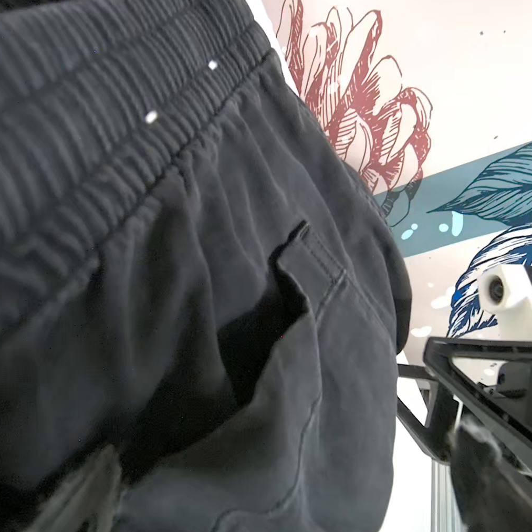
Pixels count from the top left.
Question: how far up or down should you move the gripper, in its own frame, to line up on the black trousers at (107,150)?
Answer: up 7.0 cm

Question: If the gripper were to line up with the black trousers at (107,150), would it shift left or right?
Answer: left

